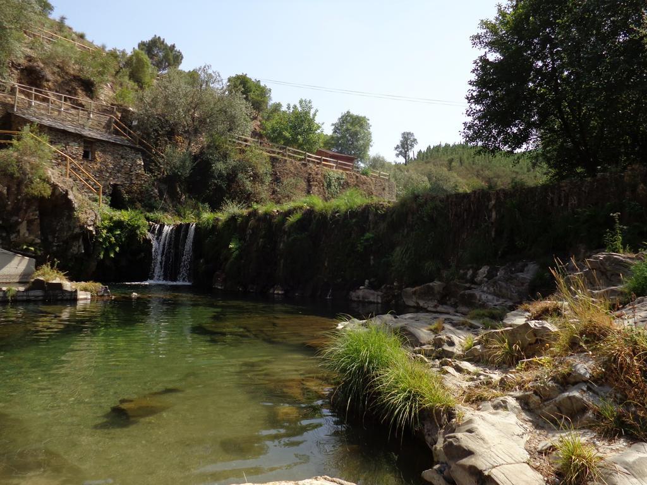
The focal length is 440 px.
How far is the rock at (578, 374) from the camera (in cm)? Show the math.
Endpoints: (568, 376), (591, 376)
True size ≈ 21.7 cm
Size in the image = 591 - 568 = 23 px
Depth = focal length * true size / size in the image = 440 * 21.7 / 23 = 415.1 cm
